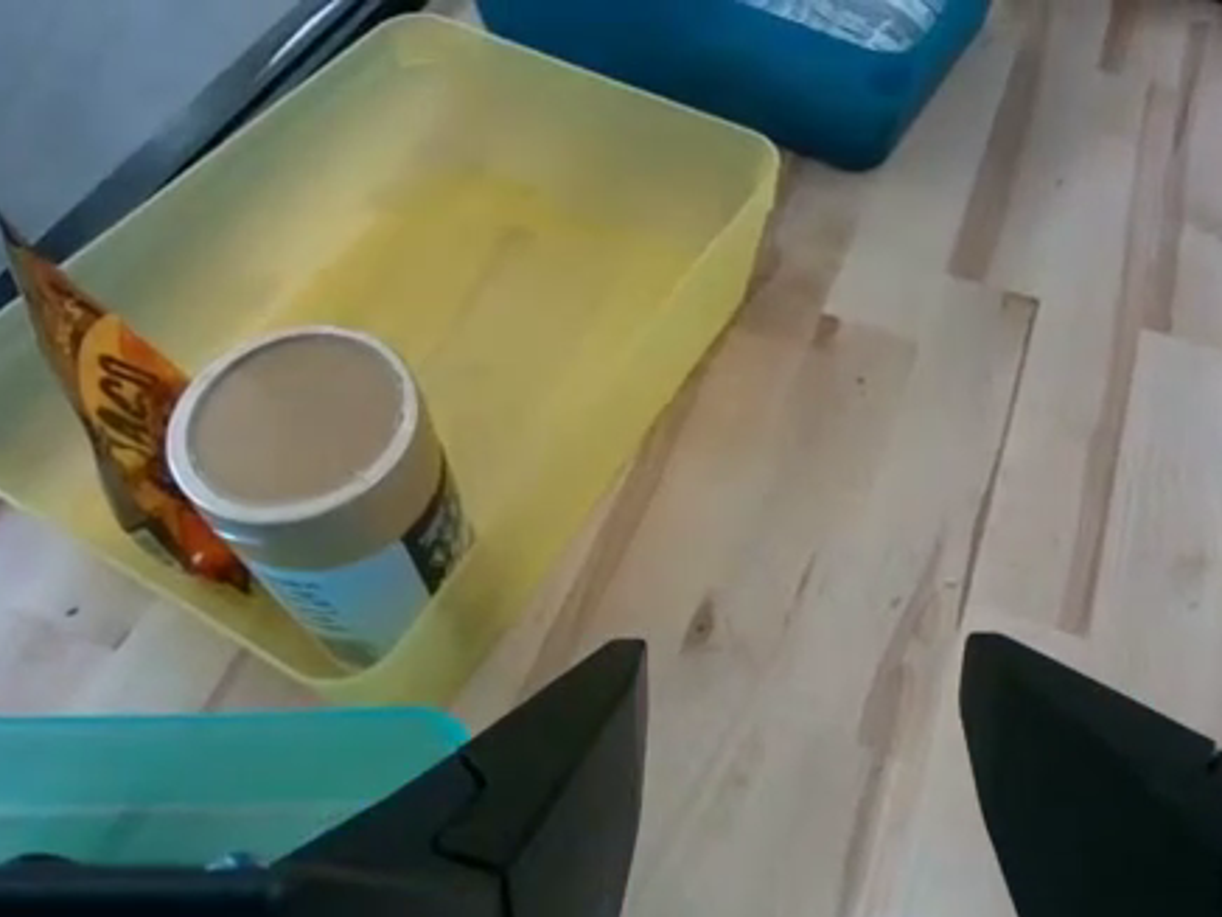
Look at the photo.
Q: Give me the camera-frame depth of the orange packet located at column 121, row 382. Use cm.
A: It's 25.9 cm away.
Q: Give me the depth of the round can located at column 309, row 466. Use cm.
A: It's 21.1 cm away.
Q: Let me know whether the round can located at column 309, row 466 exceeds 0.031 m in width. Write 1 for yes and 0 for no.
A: 1
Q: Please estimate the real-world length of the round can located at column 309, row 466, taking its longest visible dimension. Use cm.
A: Maybe 7.8 cm.
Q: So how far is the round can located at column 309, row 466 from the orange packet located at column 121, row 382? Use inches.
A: I'd say 3.7 in.
